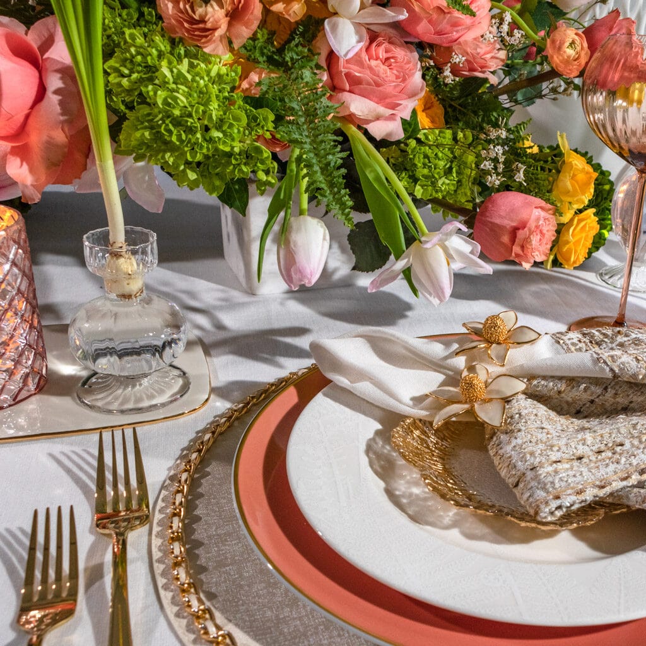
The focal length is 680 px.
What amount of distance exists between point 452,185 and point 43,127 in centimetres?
41

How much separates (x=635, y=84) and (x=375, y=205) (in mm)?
259

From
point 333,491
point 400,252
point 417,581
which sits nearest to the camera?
point 417,581

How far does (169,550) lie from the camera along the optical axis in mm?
430

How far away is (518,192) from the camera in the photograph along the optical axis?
71 cm

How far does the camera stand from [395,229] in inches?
24.8

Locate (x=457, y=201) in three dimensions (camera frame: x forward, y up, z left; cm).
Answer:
(76, 14, -15)

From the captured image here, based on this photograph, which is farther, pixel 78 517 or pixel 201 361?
pixel 201 361

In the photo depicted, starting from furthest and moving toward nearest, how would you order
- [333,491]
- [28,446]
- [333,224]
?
[333,224], [28,446], [333,491]

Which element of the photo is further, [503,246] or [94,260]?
[503,246]

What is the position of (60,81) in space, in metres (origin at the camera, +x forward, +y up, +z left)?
(0.56, 0.20, 0.22)

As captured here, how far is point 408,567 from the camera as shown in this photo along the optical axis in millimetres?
373

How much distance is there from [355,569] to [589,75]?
52cm

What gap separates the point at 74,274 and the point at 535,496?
2.15 ft

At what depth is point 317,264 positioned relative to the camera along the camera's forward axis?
0.61 meters

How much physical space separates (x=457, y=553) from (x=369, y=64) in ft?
1.40

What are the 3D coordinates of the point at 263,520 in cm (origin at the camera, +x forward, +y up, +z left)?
(42, -12, 4)

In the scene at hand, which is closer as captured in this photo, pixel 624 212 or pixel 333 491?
pixel 333 491

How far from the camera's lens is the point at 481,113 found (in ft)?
2.49

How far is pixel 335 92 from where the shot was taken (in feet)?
2.07

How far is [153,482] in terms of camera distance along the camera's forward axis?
0.50m

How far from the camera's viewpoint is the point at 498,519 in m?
0.43

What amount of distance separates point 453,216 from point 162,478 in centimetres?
57
